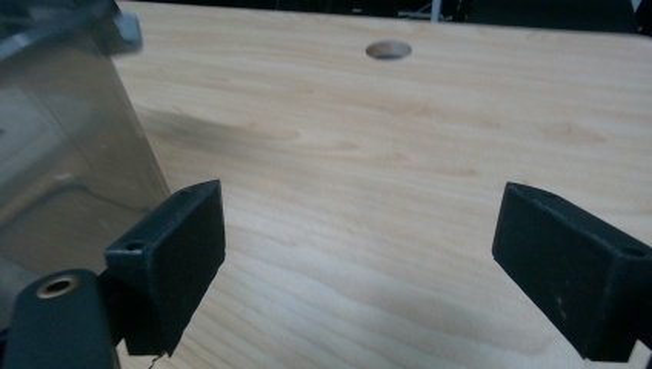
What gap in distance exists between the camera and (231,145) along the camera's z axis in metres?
0.269

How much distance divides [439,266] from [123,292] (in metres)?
0.154

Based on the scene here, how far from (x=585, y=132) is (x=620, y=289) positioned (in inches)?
9.12

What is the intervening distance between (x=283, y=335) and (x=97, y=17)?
0.164 m

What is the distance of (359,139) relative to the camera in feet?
0.852

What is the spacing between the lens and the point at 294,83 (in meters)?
0.329

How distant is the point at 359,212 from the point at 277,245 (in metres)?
0.054

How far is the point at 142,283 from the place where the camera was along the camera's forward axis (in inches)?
2.43

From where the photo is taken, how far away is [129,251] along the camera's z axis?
0.060m

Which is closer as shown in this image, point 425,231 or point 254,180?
point 425,231

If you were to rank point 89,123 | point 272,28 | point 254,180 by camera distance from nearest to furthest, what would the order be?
point 89,123 → point 254,180 → point 272,28

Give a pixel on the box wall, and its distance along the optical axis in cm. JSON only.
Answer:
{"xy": [69, 146], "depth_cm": 14.8}

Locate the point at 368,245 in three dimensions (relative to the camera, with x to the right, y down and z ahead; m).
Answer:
(0.025, 0.035, 0.192)

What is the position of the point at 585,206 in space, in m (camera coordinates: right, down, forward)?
(0.153, 0.013, 0.196)

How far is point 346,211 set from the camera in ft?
0.691

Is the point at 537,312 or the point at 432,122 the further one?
the point at 432,122

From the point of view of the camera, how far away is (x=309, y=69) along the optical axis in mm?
346

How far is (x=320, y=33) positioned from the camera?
0.412 metres
